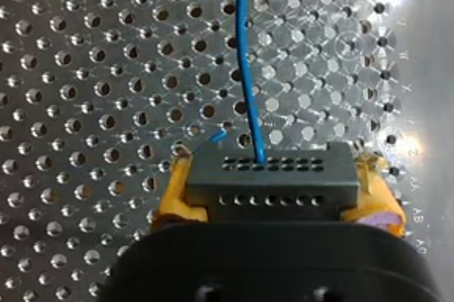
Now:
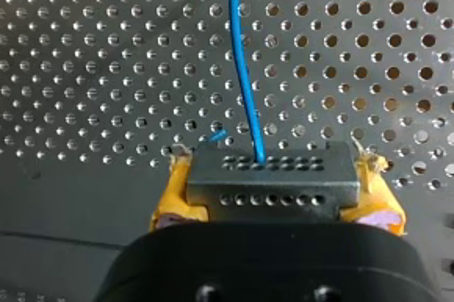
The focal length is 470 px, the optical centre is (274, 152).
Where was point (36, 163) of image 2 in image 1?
out of view
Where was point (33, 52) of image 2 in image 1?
out of view
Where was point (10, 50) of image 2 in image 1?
out of view
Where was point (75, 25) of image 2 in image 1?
out of view
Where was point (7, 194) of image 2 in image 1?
out of view
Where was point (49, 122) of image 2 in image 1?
out of view
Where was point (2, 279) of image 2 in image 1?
out of view
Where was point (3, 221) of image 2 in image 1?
out of view
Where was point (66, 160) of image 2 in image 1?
out of view
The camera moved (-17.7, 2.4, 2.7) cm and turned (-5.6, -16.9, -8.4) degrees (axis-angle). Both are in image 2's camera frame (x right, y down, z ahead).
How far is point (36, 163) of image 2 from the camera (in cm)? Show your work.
In image 1: out of view, so can't triangulate
Depth by eye ≈ 38.9 cm
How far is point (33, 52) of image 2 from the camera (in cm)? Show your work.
In image 1: out of view, so can't triangulate
Depth by eye ≈ 37.3 cm
